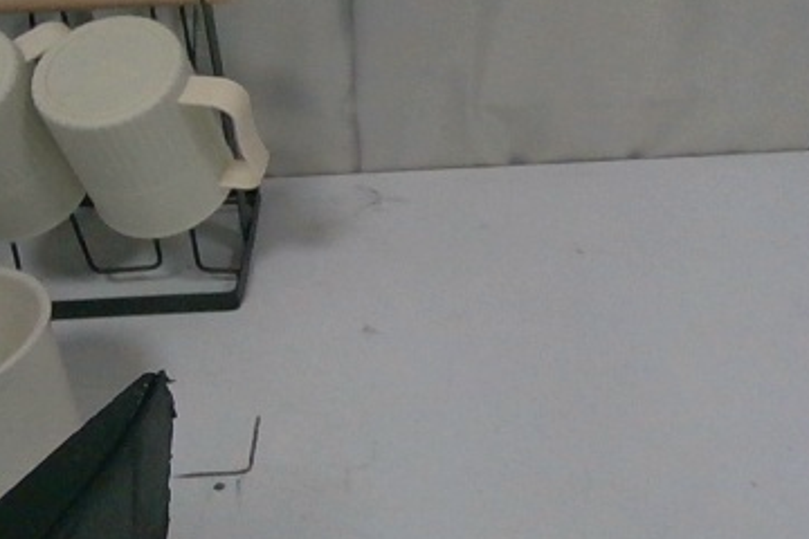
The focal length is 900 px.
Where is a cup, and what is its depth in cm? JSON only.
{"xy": [122, 99], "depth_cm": 42.1}
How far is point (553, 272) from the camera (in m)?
0.55
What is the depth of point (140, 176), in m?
0.45
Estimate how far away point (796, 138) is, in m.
0.66
